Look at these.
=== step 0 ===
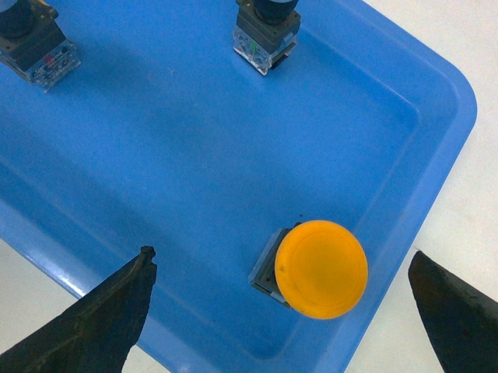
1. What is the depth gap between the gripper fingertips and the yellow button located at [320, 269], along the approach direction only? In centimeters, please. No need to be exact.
1 centimeter
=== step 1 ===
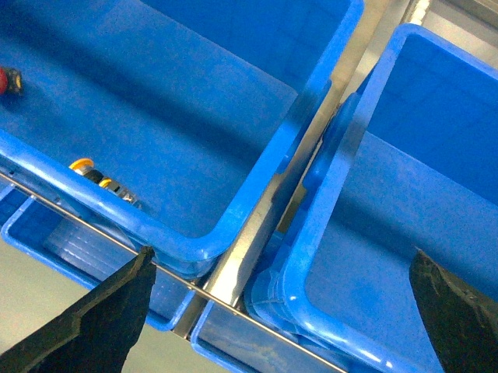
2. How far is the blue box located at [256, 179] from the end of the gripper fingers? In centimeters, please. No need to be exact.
12 centimeters
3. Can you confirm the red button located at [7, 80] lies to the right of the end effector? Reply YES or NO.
NO
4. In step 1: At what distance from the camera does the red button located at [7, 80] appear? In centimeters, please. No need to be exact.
36 centimeters
